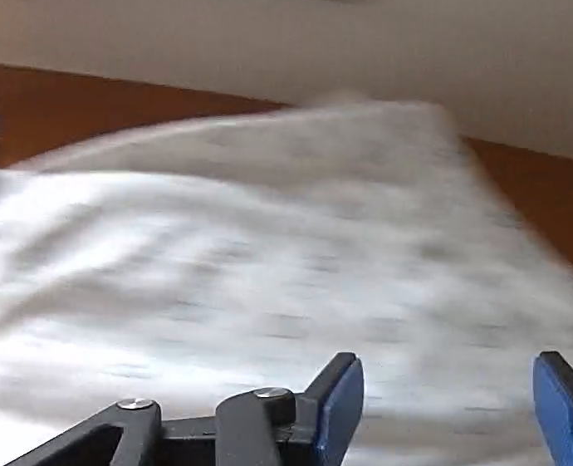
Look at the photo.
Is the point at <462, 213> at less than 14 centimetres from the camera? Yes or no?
No
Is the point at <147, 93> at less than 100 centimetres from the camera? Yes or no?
Yes
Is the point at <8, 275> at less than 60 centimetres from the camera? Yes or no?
Yes
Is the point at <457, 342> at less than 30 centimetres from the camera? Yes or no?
Yes
